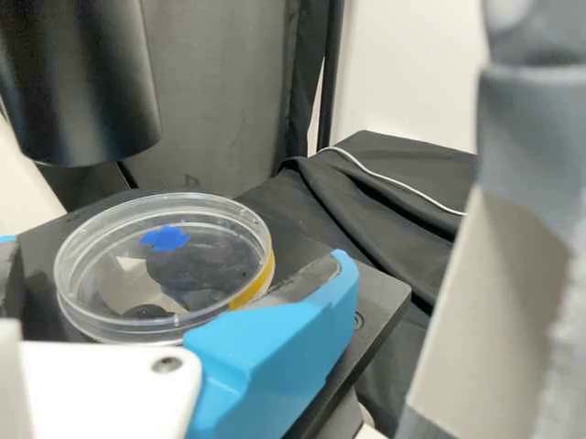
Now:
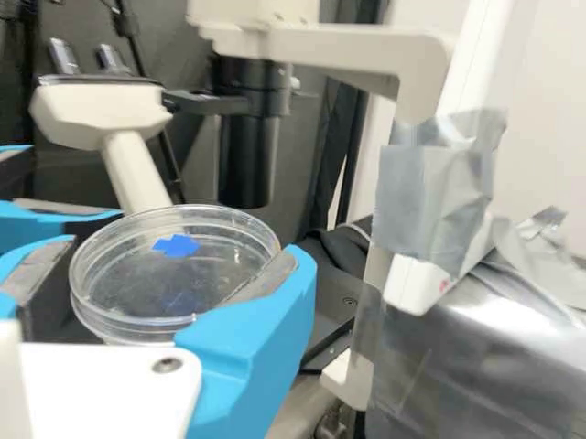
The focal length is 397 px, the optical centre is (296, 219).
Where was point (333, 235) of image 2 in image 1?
[315, 163]
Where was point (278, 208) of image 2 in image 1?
[246, 139]
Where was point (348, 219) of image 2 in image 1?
[331, 138]
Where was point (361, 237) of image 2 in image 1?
[348, 161]
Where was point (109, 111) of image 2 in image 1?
out of view
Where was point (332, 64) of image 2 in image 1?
out of view
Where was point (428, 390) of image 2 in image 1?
out of view
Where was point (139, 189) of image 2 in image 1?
out of view
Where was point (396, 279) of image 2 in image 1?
out of view
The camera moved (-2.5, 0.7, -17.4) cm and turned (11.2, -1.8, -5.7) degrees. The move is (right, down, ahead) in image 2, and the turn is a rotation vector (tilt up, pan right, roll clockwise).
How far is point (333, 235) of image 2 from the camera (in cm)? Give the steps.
Same point in image 1: (315, 163)
Lens distortion: small
With the camera's turn undone = (315, 163) rotated by (-11.2, 1.8, 5.7) degrees = (329, 244)
Parallax in y = 244 - 235 = 9 px, too small to triangulate
Depth ~ 86.7 cm
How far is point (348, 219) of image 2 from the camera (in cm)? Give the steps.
Same point in image 1: (331, 138)
Lens distortion: small
With the camera's turn undone = (331, 138) rotated by (-11.2, 1.8, 5.7) degrees = (347, 221)
Parallax in y = 221 - 219 = 2 px, too small to triangulate
Depth ~ 120.3 cm
